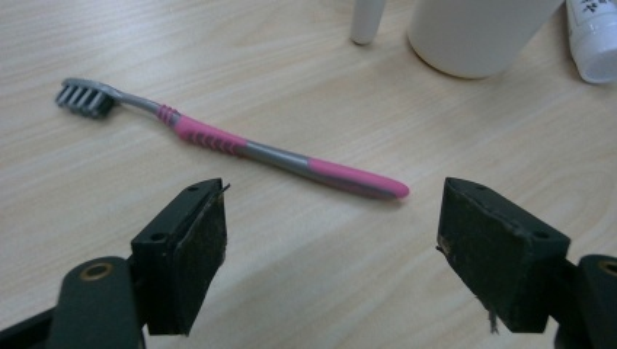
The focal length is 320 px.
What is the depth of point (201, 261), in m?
0.078
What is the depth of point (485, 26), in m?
0.168
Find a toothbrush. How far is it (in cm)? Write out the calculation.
Location: (86, 96)
Opposite edges: (63, 90), (392, 199)
Span in pixels = √((392 − 63)² + (199 − 90)²) = 347 px
Real span ≈ 17.3 cm
Distance from the camera = focal length × real span ÷ span in pixels = 320 × 17.3 ÷ 347 = 16.0 cm
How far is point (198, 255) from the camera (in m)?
0.077
